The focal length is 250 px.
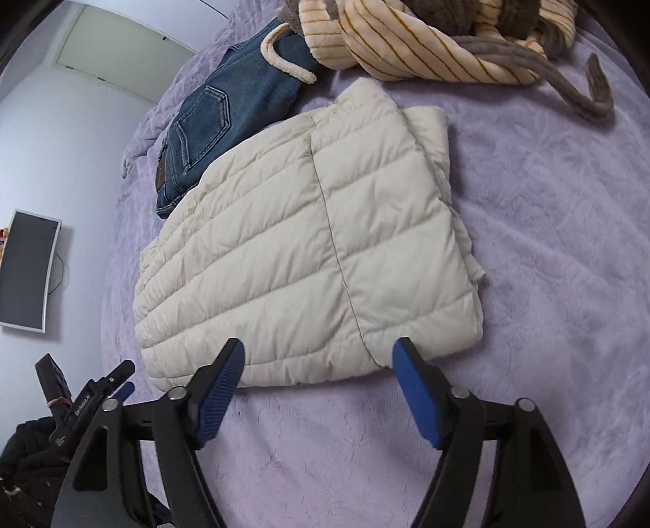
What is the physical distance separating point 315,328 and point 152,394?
0.430 m

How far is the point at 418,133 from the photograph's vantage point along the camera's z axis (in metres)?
0.158

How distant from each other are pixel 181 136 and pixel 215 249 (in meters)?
0.308

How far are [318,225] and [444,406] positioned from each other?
0.444 ft

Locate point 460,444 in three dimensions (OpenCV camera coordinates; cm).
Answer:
(3.8, 4.9, 4.9)

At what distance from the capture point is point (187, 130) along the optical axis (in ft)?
1.179

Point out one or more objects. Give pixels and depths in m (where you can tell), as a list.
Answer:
- dark monitor (29,270)
- jacket (308,252): 0.173 m

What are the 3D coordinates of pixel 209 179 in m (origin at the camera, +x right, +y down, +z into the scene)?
(-0.124, -0.093, 0.243)

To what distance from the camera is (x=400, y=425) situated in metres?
0.133

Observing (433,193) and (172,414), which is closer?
(172,414)

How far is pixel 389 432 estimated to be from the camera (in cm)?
13.4

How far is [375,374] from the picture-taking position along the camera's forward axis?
15.4 cm

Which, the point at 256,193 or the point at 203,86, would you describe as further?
the point at 203,86

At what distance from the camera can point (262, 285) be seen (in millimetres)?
189

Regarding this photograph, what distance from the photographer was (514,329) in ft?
0.421

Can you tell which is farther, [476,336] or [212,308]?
[212,308]

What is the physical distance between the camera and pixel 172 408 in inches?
2.44

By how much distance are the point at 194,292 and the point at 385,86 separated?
307 millimetres
